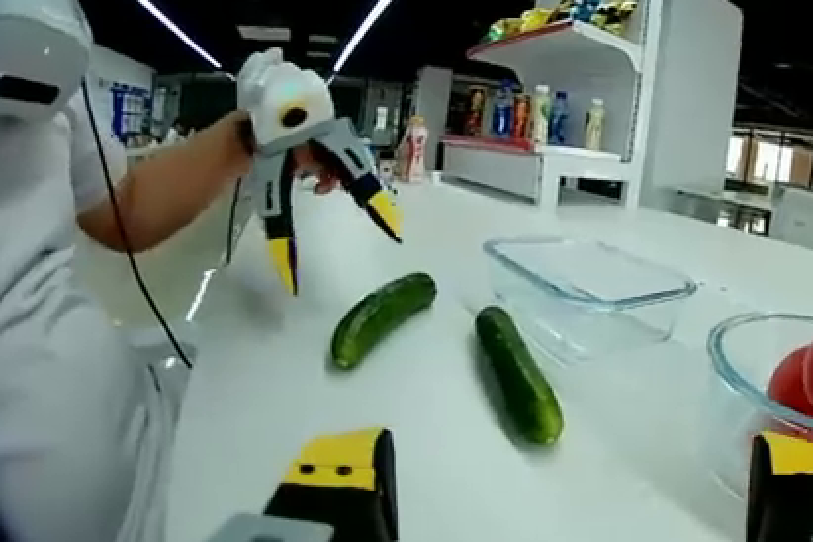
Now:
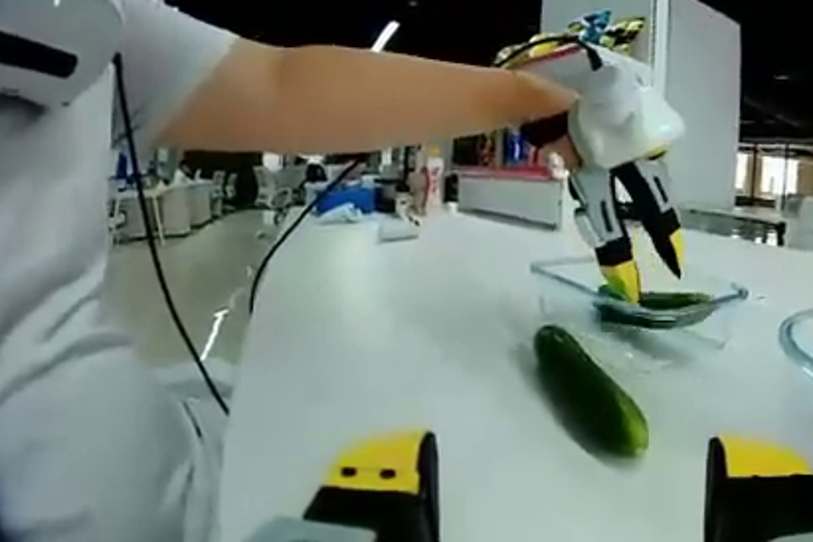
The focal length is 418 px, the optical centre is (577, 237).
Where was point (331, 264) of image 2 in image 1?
[309, 231]
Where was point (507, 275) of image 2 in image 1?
[473, 251]
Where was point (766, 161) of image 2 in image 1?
[761, 146]
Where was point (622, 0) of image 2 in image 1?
out of view
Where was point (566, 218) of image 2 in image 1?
[545, 193]
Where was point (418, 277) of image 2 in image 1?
[386, 250]
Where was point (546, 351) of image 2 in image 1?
[484, 333]
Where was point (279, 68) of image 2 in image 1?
moved
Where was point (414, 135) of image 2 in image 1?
moved
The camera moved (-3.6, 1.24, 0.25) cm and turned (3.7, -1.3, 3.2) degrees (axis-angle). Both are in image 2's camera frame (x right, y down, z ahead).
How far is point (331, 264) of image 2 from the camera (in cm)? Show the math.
Match in image 1: (309, 231)
Lens distortion: too large to triangulate
Depth by eye: about 61.0 cm
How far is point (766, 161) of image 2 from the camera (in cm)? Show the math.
Match in image 1: (761, 146)
Lens distortion: too large to triangulate
Depth by eye: about 552.6 cm
